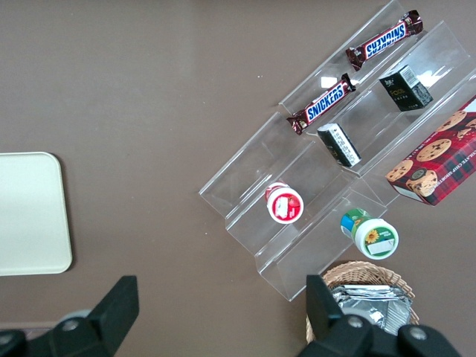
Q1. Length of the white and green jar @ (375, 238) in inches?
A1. 3.2in

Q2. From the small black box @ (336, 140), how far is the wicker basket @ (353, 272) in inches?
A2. 13.2in

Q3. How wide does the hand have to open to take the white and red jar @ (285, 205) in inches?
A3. 1.9in

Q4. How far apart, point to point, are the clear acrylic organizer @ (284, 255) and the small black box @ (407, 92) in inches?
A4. 13.1in

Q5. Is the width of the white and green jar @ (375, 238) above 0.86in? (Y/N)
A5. Y

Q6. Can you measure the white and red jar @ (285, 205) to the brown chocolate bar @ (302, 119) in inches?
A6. 6.7in

